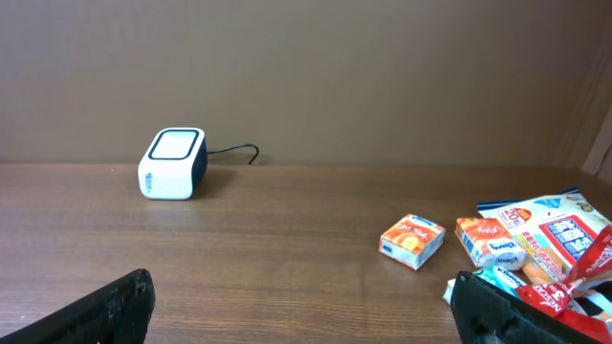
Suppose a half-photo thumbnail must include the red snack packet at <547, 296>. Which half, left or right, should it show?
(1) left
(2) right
2

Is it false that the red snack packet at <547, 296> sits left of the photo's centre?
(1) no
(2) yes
2

